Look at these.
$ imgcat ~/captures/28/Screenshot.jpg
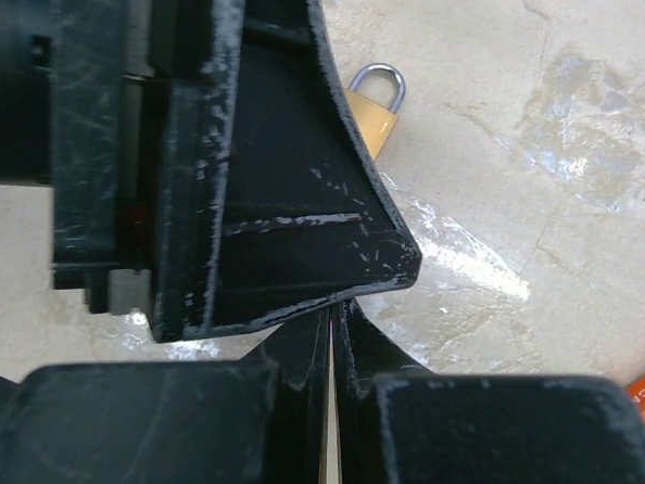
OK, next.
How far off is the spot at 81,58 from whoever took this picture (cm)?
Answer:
approx. 6.8 centimetres
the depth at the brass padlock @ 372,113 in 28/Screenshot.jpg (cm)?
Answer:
approx. 23.3 centimetres
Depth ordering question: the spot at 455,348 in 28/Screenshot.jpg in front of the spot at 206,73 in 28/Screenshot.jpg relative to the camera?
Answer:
no
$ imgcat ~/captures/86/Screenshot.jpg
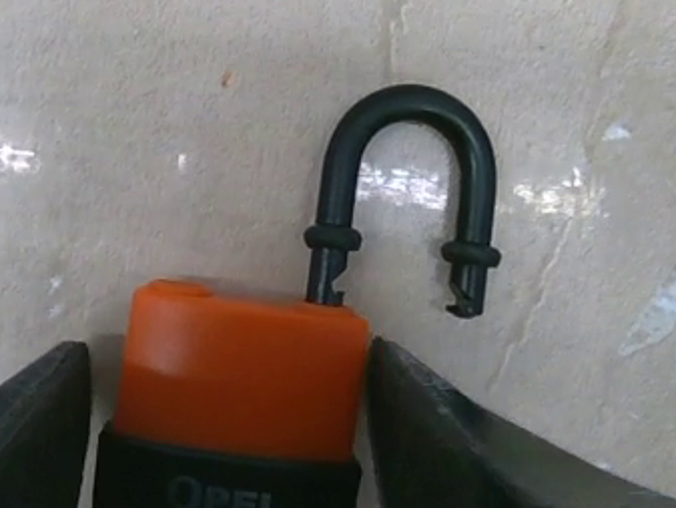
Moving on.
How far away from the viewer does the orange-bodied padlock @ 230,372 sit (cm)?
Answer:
approx. 13.2 centimetres
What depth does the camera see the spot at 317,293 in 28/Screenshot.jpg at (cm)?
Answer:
approx. 11.5 centimetres
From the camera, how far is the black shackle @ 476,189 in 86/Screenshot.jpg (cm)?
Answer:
approx. 14.7 centimetres
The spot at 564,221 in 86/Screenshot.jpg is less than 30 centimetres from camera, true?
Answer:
yes
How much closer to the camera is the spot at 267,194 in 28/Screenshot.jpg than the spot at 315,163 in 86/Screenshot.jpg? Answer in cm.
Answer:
5.1 centimetres
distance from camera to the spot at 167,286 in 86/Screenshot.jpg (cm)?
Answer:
approx. 13.7 centimetres
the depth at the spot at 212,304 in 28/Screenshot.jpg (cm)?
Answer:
approx. 9.0 centimetres
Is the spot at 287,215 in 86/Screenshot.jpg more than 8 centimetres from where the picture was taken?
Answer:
yes
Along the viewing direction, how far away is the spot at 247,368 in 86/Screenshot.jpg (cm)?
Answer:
approx. 13.2 centimetres
